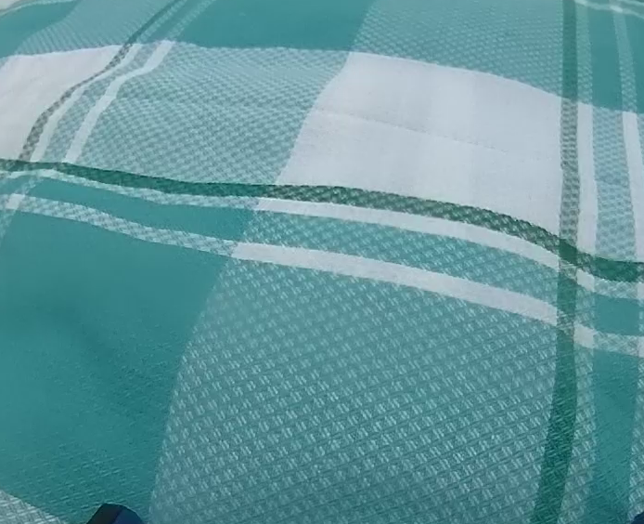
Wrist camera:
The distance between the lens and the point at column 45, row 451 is 10 centimeters.
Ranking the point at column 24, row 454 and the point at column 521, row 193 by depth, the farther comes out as the point at column 521, row 193.
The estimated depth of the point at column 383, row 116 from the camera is 16 centimeters.
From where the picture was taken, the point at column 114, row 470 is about 9 centimeters away.
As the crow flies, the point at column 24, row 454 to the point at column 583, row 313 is 12 centimeters.
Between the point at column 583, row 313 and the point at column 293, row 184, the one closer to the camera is the point at column 583, row 313.
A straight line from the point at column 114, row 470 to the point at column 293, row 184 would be 8 centimeters long.
